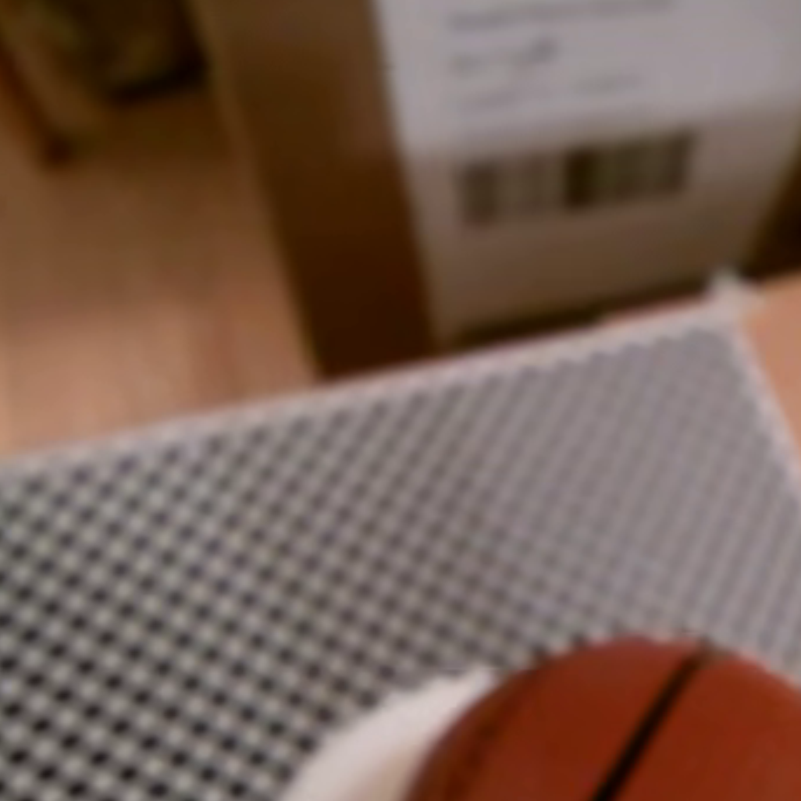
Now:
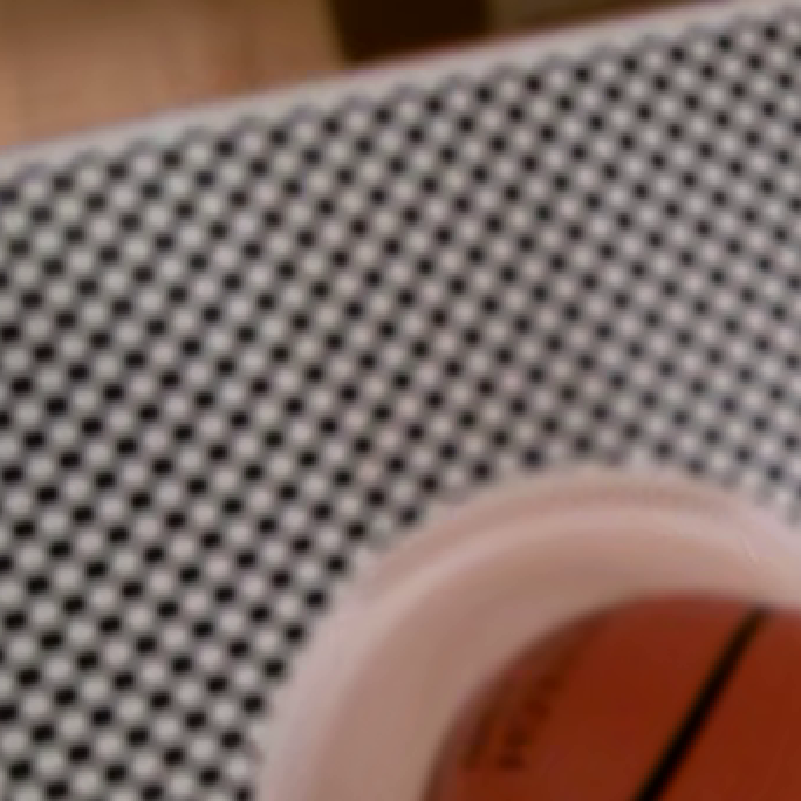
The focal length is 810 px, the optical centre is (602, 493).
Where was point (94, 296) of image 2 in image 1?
[99, 561]
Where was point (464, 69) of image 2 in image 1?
[404, 383]
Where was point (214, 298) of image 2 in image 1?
[198, 559]
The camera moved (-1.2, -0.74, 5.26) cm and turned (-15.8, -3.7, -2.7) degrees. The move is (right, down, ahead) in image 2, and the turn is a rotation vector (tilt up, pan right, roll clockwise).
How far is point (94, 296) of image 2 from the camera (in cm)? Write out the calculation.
Same point in image 1: (99, 561)
Lens distortion: small
Without the rotation = (99, 561) rotated by (15.8, 3.7, 2.7) degrees = (163, 315)
Disparity in x = 163 - 94 = 69 px
Pixels from centre = 163 - 602 = -439 px
Depth = (focal length * move right - pixels from centre * move ahead) / disparity = (810 * (-1.2) - (-439) * 5.26) / 69 = (-972 - (-2309.14)) / 69 = 1337.14 / 69 = 19.4 cm
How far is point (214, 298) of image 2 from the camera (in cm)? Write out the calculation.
Same point in image 1: (198, 559)
Lens distortion: small
Without the rotation = (198, 559) rotated by (15.8, 3.7, 2.7) degrees = (257, 317)
Disparity in x = 257 - 214 = 43 px
Pixels from centre = 257 - 602 = -345 px
Depth = (focal length * move right - pixels from centre * move ahead) / disparity = (810 * (-1.2) - (-345) * 5.26) / 43 = (-972 - (-1814.7)) / 43 = 842.7 / 43 = 19.6 cm
